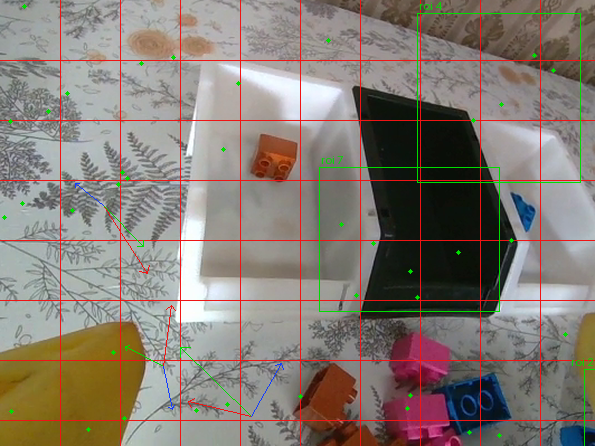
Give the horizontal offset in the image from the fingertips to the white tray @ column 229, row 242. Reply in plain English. About 9 centimetres to the left, I think.
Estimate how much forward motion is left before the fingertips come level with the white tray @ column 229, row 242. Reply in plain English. 20 centimetres.
